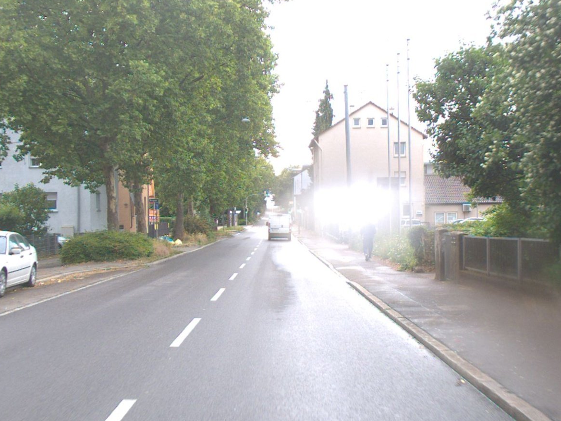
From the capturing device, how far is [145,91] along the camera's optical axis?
2650cm

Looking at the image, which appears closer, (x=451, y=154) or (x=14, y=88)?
(x=451, y=154)

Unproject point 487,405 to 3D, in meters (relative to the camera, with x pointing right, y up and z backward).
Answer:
(1.81, -1.63, -6.73)

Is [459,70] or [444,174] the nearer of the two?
[459,70]

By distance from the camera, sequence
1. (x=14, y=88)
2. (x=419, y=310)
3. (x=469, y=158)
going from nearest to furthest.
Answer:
1. (x=419, y=310)
2. (x=469, y=158)
3. (x=14, y=88)

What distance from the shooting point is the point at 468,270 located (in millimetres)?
17976

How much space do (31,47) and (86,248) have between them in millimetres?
7226

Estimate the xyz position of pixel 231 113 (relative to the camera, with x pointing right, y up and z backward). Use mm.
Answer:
(-3362, 6399, -53737)

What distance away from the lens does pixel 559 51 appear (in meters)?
10.00

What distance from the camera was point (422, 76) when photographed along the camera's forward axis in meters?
15.7

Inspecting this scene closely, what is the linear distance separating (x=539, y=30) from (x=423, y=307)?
5116mm

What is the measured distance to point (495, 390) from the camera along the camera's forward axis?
22.9 ft

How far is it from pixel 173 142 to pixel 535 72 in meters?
25.9

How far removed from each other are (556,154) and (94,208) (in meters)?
41.0

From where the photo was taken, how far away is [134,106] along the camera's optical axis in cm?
2761

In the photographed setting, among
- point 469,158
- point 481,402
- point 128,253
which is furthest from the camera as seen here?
point 128,253

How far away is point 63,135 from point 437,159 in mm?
20722

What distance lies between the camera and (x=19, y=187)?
129 feet

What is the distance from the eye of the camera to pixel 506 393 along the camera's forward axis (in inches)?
270

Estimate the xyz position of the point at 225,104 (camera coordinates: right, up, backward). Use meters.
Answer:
(-3.54, 6.50, -50.23)

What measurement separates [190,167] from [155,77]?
21.3 meters

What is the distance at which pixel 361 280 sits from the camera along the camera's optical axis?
66.4ft

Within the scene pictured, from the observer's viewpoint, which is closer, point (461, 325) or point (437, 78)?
point (461, 325)
